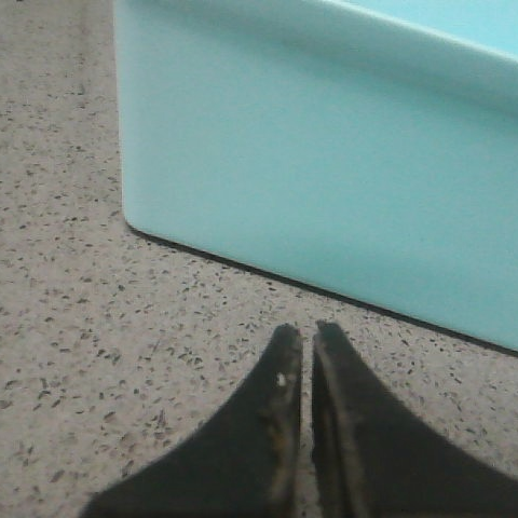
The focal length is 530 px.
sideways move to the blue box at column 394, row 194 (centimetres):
3 to the right
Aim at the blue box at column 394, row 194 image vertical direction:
up
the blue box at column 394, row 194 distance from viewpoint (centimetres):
17
